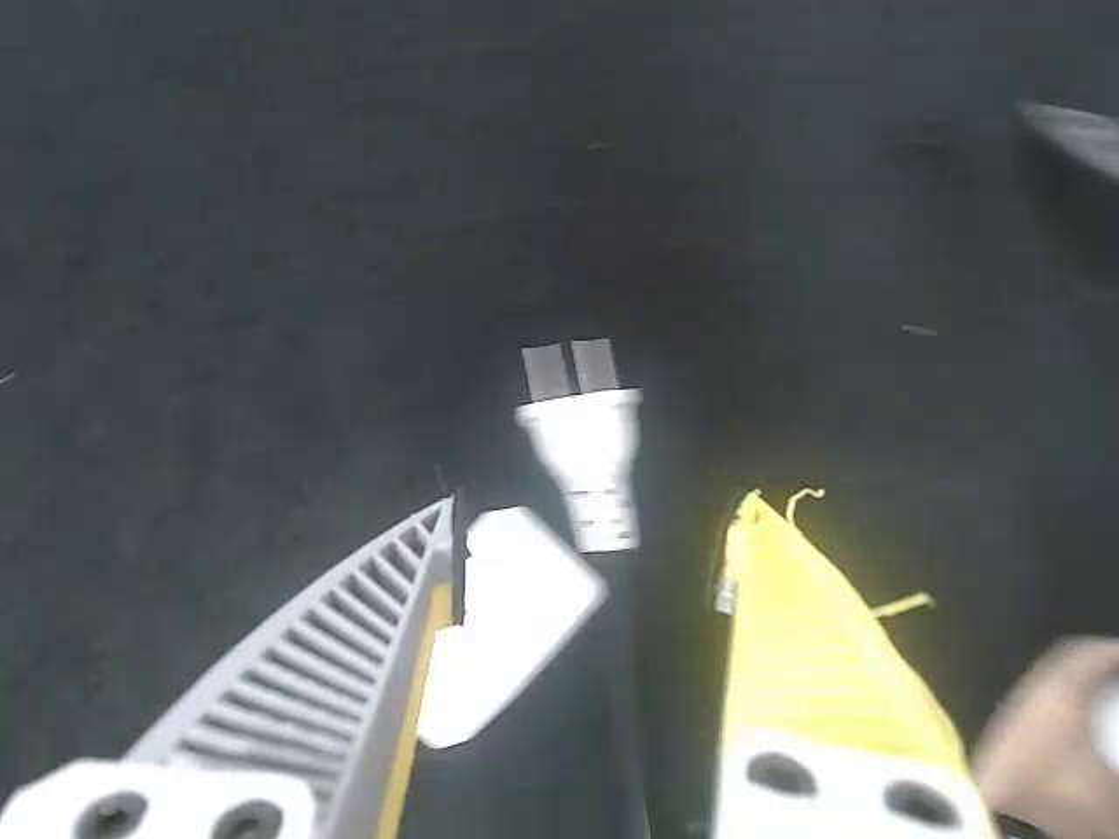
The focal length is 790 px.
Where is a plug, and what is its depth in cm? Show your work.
Location: (581, 446)
Edges: (578, 341), (578, 546)
Span in pixels = 546 - 341 = 205 px
Physical span ≈ 5.7 cm
Distance = focal length * physical span / span in pixels = 790 * 5.7 / 205 = 22.0 cm
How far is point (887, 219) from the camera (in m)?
0.238
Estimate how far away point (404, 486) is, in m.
0.209
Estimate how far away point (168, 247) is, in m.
0.224
